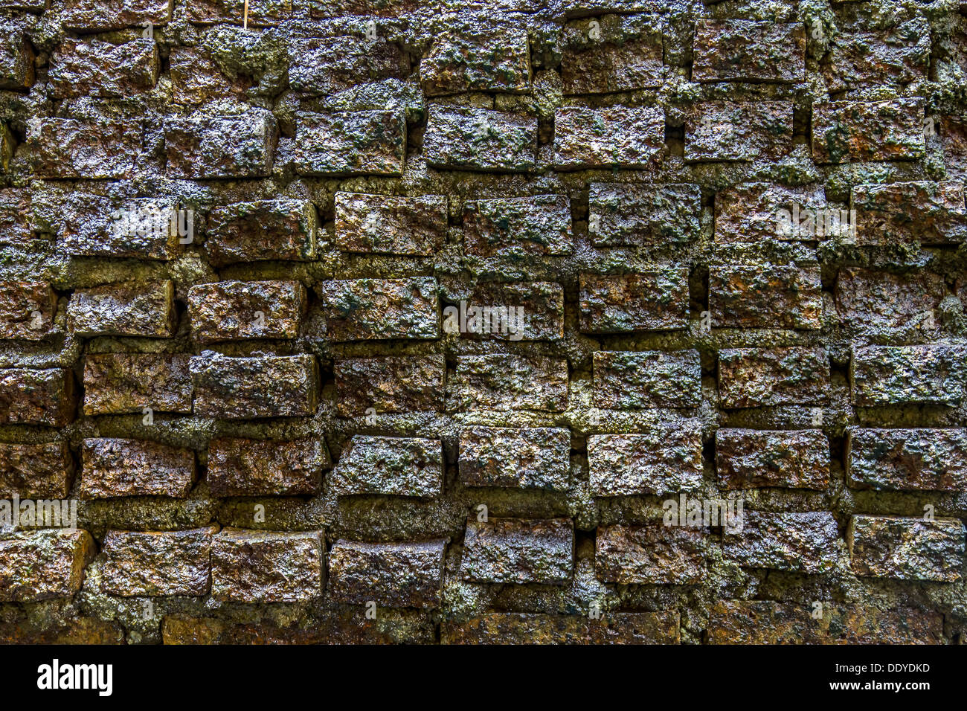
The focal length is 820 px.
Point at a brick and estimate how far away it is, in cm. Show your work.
Position in the image: (564, 630)
Opposite edges: (443, 630), (677, 628)
Apparent size = √((677 − 443)² + (630 − 628)²) = 234 px
True size ≈ 21.2 cm
Distance = focal length × true size ÷ apparent size = 820 × 21.2 ÷ 234 = 74.3 cm
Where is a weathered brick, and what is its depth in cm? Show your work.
Position in the image: (254, 386)
Opposite edges: (194, 385), (317, 387)
Apparent size = √((317 − 194)² + (387 − 385)²) = 123 px
True size ≈ 11.2 cm
Distance = focal length × true size ÷ apparent size = 820 × 11.2 ÷ 123 = 74.7 cm
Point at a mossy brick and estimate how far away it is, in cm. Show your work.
Position in the image: (135, 468)
Opposite edges: (83, 467), (194, 471)
Apparent size = √((194 − 83)² + (471 − 467)²) = 111 px
True size ≈ 10.4 cm
Distance = focal length × true size ÷ apparent size = 820 × 10.4 ÷ 111 = 76.8 cm
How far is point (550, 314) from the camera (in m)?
0.747
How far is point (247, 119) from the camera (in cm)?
76.2
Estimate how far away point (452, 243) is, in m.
0.757
